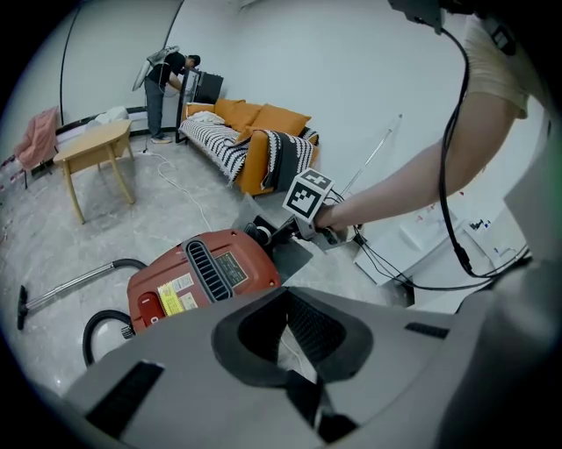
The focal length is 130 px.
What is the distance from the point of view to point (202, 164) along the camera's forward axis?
4.010 feet

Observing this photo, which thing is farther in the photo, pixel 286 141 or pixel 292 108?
pixel 292 108

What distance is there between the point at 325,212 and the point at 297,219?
0.06 m

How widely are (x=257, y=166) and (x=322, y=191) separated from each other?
0.61 metres

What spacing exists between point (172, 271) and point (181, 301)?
0.05 metres

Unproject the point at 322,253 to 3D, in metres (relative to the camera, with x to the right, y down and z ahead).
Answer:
(0.284, 0.215, 0.937)

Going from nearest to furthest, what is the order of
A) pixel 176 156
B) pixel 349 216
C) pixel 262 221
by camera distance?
pixel 349 216 → pixel 262 221 → pixel 176 156

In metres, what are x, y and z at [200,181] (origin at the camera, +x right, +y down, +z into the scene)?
(-0.717, -0.362, 1.015)

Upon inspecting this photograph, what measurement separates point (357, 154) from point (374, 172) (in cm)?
19.4

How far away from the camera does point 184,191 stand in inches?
34.29

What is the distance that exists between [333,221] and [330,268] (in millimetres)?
717

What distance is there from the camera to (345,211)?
23.5 centimetres

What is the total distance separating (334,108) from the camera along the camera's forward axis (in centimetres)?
87.5

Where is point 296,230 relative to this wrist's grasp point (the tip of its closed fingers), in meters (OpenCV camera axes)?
(0.020, -0.039, 0.182)

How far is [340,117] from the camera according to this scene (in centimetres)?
88.4

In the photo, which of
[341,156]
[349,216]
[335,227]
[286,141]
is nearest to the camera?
[349,216]

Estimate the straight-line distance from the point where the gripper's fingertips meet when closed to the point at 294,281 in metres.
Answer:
0.65

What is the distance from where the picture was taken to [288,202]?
0.820 feet

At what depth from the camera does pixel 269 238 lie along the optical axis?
1.177 feet

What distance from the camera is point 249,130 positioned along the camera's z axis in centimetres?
65.9

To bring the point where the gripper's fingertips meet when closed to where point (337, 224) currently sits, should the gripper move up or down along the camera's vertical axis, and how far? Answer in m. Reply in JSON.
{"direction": "up", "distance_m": 0.051}

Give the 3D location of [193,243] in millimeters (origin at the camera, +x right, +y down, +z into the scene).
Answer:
(-138, 30, 180)

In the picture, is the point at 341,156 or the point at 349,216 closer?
the point at 349,216

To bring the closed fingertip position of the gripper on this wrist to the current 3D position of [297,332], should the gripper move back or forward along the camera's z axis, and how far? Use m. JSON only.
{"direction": "back", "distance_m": 0.022}

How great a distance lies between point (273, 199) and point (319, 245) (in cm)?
97.4

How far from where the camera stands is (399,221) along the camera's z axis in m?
0.68

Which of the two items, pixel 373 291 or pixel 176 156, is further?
pixel 176 156
